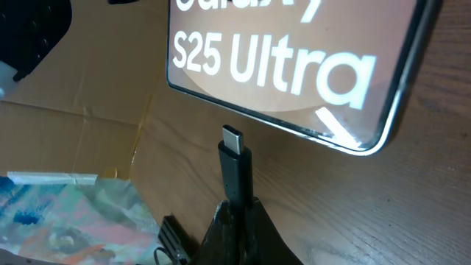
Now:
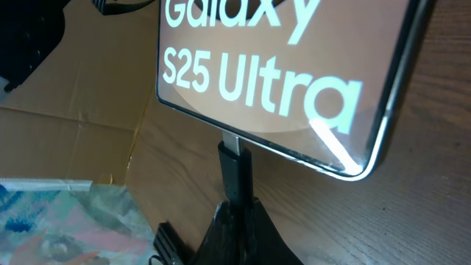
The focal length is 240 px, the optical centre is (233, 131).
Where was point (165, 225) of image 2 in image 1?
[169, 218]
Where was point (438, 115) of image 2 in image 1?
[446, 106]
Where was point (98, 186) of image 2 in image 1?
[103, 180]
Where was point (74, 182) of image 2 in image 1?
[80, 175]
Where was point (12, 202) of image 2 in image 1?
[19, 195]
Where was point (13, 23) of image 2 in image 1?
[21, 12]
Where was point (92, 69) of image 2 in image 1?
[96, 63]
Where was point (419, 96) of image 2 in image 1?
[426, 87]
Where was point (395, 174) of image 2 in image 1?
[400, 165]
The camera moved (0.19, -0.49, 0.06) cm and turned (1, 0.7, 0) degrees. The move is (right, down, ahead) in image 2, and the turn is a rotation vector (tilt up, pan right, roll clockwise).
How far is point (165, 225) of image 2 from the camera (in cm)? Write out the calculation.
Match in image 1: (169, 218)
Lens distortion: small
Without the rotation = (169, 218) rotated by (-1, -0.7, 0) degrees = (165, 223)
Disparity in y = 223 - 225 = -2 px, too small to triangulate
Depth by eye ~ 60.4 cm
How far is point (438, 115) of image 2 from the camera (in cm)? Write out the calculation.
Match in image 1: (446, 106)
Lens distortion: small
Without the rotation = (446, 106) rotated by (-1, -0.7, 0) degrees = (440, 110)
Disparity in y = 110 - 115 = -5 px, too small to triangulate
Depth by eye ~ 24.8 cm
